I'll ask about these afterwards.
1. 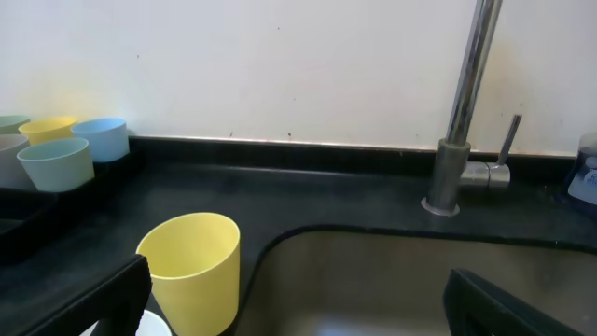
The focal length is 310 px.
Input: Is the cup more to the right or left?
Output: Left
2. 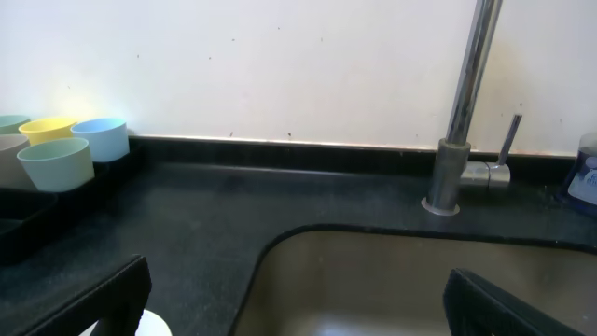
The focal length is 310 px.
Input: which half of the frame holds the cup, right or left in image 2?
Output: Left
